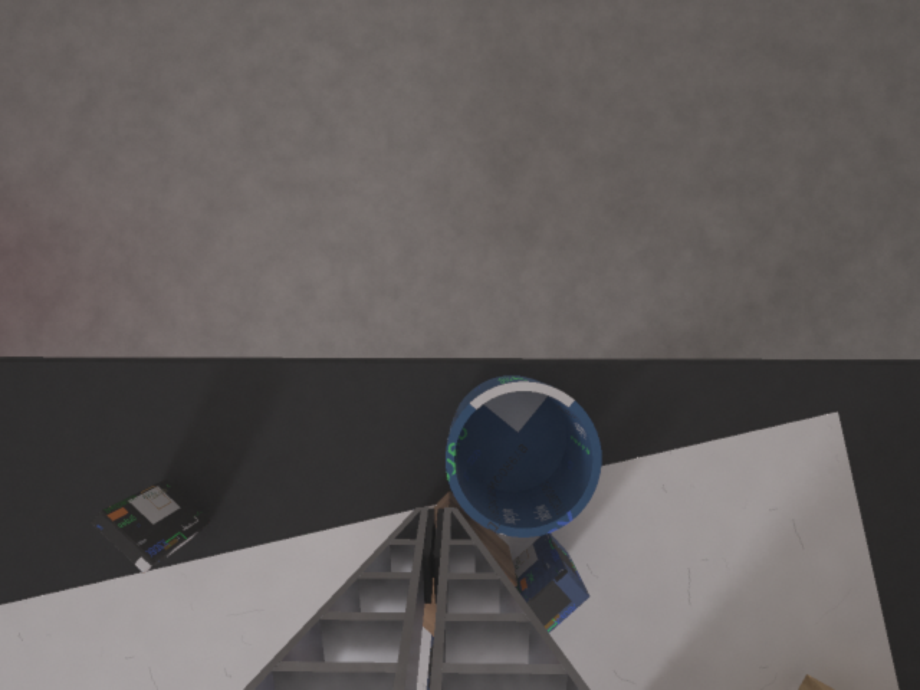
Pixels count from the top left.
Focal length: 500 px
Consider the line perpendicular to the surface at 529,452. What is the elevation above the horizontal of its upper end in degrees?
90
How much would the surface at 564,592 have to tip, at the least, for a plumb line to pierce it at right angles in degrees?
0
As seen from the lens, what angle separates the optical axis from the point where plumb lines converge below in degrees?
1
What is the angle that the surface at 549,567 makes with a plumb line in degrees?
0
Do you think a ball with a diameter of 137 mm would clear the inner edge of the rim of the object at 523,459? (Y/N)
N
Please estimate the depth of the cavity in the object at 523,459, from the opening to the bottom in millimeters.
51
